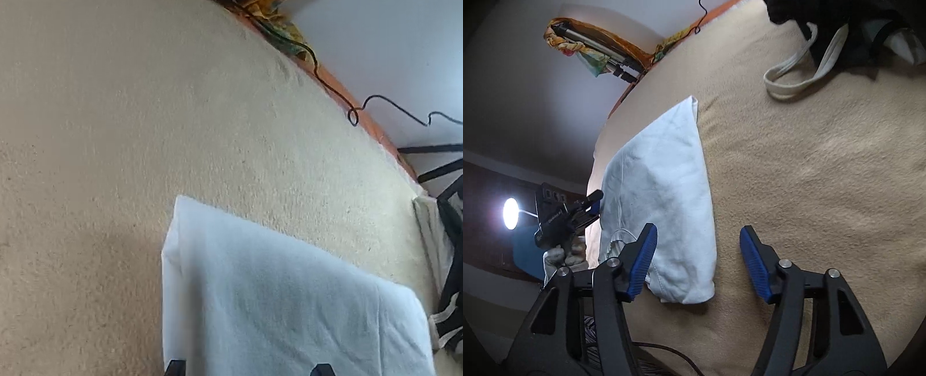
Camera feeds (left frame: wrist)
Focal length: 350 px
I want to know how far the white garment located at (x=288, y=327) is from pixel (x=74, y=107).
12.8 centimetres
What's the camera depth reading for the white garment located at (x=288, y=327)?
12.8 centimetres
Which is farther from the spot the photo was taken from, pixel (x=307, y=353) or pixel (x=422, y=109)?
pixel (x=422, y=109)
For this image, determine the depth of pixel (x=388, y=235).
32.6 centimetres
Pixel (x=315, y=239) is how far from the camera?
21.8 centimetres
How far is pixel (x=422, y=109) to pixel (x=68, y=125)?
53.0 centimetres
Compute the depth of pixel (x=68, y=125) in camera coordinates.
13.1 centimetres
